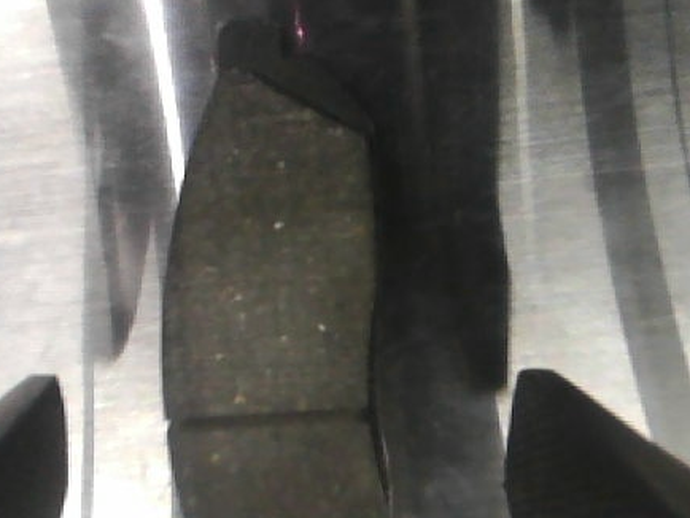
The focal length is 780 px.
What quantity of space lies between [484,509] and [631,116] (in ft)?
0.231

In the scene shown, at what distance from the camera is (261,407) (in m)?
0.121

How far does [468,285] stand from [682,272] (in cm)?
3.3

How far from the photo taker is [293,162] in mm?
114

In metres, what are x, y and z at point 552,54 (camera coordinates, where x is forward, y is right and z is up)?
(0.122, 0.032, 0.031)

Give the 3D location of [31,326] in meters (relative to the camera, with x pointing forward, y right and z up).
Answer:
(0.133, -0.054, -0.012)

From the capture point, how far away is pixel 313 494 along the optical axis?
12.4 cm

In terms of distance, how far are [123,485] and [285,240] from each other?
0.195 feet

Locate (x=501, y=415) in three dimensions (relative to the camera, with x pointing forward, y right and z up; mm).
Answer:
(135, 26, -26)

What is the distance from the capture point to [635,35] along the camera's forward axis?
0.120 meters

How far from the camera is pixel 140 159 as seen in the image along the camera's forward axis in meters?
0.126

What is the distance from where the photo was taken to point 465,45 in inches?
4.81

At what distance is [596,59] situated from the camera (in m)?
0.121

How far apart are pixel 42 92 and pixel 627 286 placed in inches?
3.88

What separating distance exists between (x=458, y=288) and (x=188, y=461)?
0.052 m

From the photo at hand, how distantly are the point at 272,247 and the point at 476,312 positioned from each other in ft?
0.123

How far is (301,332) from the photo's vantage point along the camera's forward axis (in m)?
0.118

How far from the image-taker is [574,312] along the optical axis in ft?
0.429
